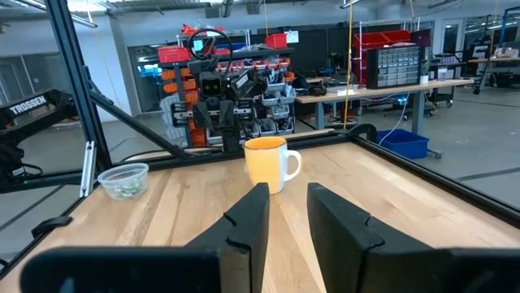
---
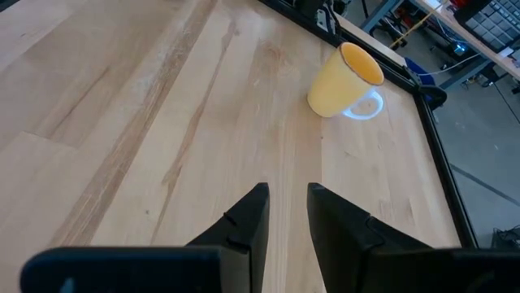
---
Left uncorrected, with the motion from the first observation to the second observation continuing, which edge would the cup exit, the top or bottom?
Top.
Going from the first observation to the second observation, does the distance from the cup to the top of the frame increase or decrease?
Decrease.
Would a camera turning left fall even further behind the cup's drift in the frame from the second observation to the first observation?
No.
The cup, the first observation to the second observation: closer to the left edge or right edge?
Right edge.
